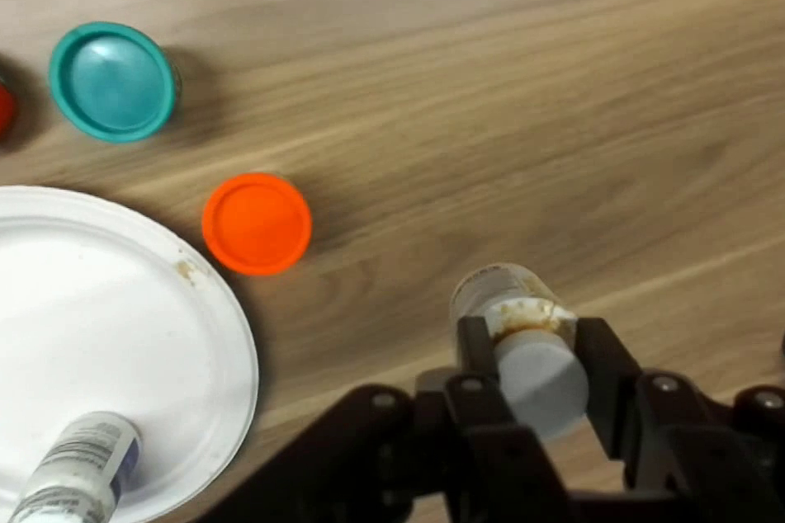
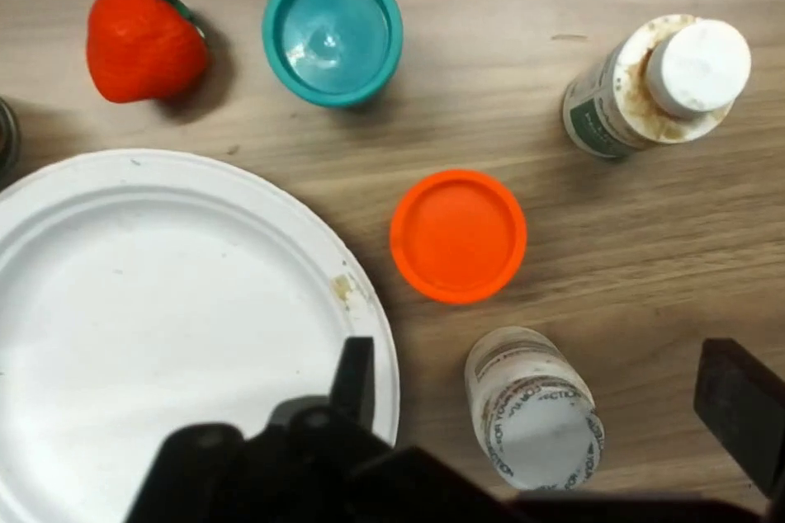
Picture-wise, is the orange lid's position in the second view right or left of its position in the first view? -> Right.
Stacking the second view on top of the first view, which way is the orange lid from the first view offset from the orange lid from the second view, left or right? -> Left.
